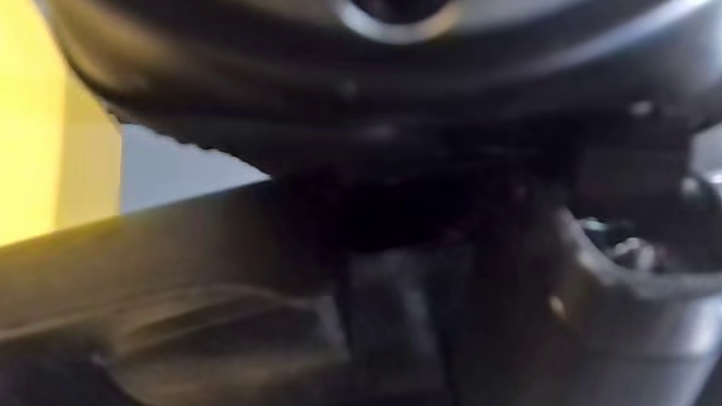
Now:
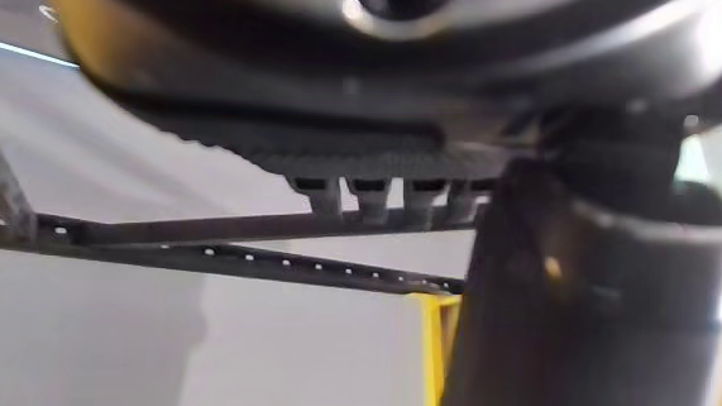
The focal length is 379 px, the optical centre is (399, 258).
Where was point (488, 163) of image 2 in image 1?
moved
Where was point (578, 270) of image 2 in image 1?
on the gripper
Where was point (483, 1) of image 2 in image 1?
moved
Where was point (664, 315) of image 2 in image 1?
moved
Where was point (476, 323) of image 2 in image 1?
on the gripper
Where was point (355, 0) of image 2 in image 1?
moved
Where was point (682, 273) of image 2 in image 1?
moved
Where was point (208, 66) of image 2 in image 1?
on the gripper
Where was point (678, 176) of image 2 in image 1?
on the gripper
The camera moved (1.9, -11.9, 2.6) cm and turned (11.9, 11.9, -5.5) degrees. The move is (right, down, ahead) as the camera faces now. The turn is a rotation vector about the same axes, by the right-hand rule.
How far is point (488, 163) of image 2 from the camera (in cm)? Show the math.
Match in image 1: it moved, so can't triangulate
Estimated depth: about 6.4 cm
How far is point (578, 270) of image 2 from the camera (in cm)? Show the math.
Match in image 1: it moves with the camera, so can't triangulate
Estimated depth: about 4.7 cm
